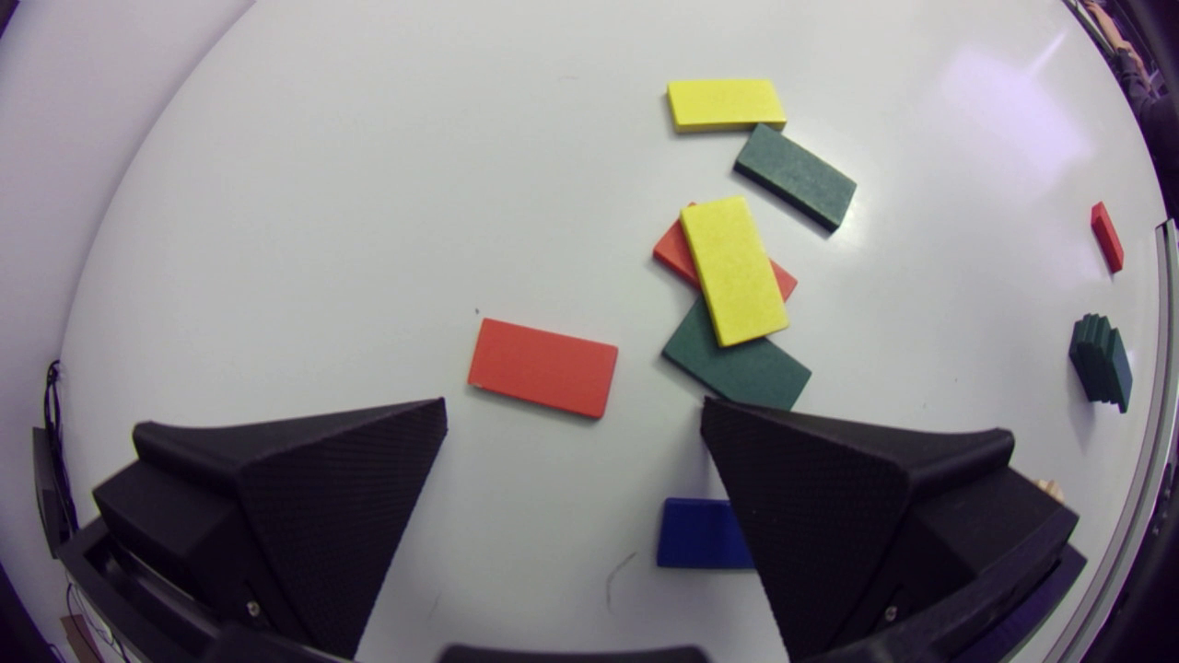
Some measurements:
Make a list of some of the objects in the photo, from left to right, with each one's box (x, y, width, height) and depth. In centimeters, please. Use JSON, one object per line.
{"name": "red rectangular block", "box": [468, 319, 150, 99], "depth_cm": 11.9}
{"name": "red rectangular block", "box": [653, 219, 145, 83], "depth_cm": 12.1}
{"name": "blue rectangular block", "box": [657, 498, 97, 71], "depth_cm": 10.2}
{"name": "dark green rectangular block", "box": [662, 297, 149, 113], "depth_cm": 11.1}
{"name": "yellow rectangular block", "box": [667, 79, 120, 54], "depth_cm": 13.0}
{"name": "yellow rectangular block", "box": [681, 196, 107, 151], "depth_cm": 11.0}
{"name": "dark green rectangular block", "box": [734, 124, 123, 108], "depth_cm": 12.2}

